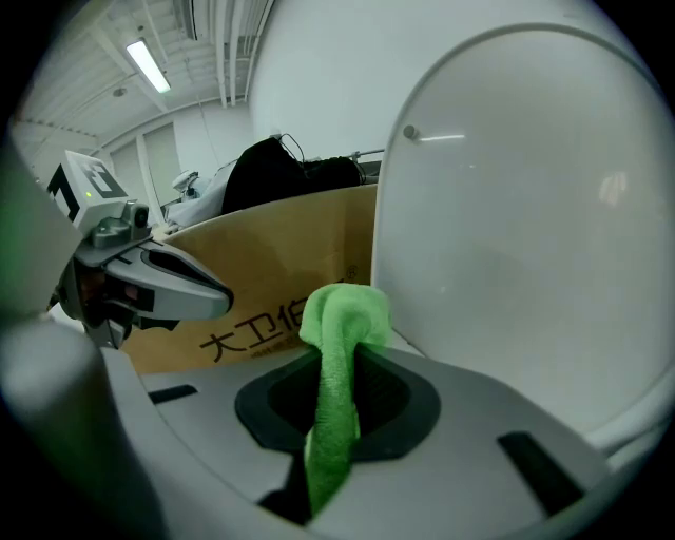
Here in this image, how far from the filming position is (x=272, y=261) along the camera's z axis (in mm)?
261

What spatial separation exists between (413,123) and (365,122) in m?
0.450

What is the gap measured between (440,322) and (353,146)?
630 mm

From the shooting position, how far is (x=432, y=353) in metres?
0.193

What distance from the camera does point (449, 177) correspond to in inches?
4.71

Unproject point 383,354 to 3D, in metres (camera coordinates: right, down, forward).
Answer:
(0.025, 0.051, 0.082)

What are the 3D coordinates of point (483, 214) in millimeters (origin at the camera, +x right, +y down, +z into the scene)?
(121, -43, 105)

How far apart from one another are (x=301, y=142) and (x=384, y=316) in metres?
1.146

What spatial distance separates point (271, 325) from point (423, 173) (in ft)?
1.190

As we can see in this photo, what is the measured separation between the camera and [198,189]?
191.7 cm

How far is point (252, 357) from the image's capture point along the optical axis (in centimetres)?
31.2

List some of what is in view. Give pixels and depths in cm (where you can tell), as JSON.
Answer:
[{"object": "lid", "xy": [527, 210]}, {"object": "cloth", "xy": [339, 338], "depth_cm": 9.2}, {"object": "box", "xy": [274, 269], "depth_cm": 27.1}]

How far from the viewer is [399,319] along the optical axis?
239 millimetres

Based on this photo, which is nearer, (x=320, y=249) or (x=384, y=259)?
(x=384, y=259)

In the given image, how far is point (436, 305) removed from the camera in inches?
6.80

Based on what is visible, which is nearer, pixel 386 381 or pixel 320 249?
pixel 386 381

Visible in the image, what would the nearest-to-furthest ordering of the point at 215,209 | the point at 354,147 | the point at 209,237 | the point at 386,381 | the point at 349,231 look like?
the point at 386,381 < the point at 209,237 < the point at 215,209 < the point at 349,231 < the point at 354,147

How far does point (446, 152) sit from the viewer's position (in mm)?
112
